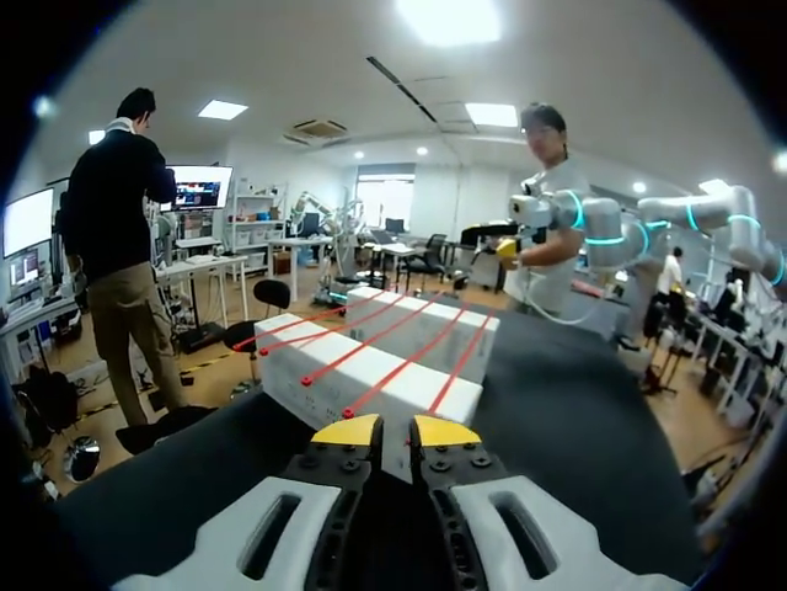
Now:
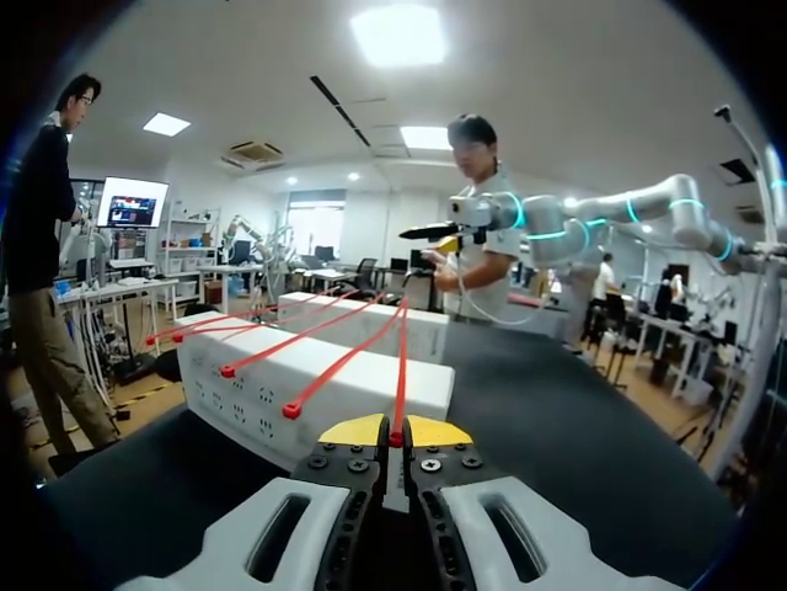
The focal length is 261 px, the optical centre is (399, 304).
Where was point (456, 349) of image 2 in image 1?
[508, 346]
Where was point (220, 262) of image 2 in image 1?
[289, 235]
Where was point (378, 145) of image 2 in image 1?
[444, 121]
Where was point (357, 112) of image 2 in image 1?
[419, 89]
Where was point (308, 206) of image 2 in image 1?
[377, 179]
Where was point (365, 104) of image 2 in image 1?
[427, 81]
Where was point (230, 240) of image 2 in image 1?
[299, 215]
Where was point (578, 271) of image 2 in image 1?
[644, 264]
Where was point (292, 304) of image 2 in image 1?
[358, 302]
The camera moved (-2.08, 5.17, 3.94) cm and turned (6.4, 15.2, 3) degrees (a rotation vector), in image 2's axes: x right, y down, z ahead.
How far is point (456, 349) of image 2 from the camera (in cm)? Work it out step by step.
Match in image 1: (508, 346)
Lens distortion: too large to triangulate
Depth by eye ≈ 59.6 cm
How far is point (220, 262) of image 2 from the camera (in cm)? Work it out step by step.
Match in image 1: (289, 235)
Lens distortion: too large to triangulate
Depth by eye ≈ 418.2 cm
